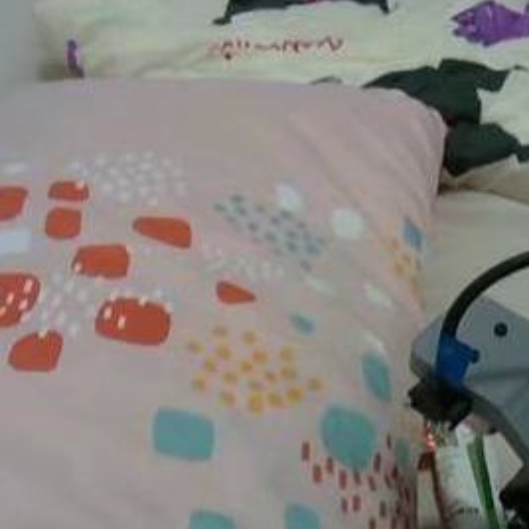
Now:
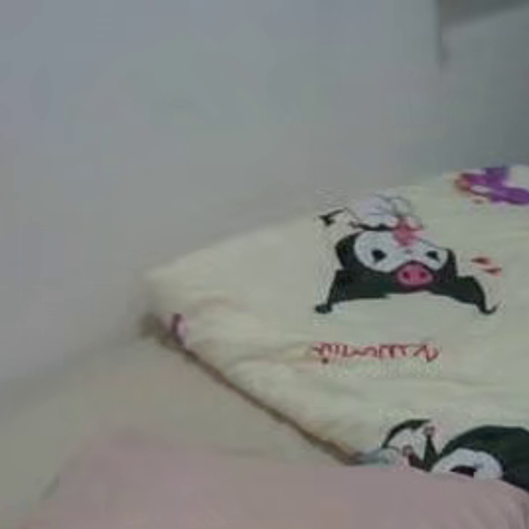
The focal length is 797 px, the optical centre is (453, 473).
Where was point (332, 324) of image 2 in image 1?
[232, 31]
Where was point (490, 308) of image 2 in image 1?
[392, 7]
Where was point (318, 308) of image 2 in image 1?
[217, 21]
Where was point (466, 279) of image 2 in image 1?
out of view
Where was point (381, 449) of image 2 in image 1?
hidden
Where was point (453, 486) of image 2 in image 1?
[355, 90]
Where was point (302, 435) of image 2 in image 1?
hidden
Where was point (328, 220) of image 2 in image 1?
out of view
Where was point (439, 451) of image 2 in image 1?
hidden
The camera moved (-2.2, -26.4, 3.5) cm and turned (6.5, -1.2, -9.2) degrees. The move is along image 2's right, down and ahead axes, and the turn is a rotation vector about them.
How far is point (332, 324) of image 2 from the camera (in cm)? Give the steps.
Match in image 1: (232, 31)
Lens distortion: too large to triangulate
Depth by eye ≈ 92.2 cm
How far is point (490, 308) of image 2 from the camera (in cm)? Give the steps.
Match in image 1: (392, 7)
Lens distortion: too large to triangulate
Depth by eye ≈ 99.2 cm
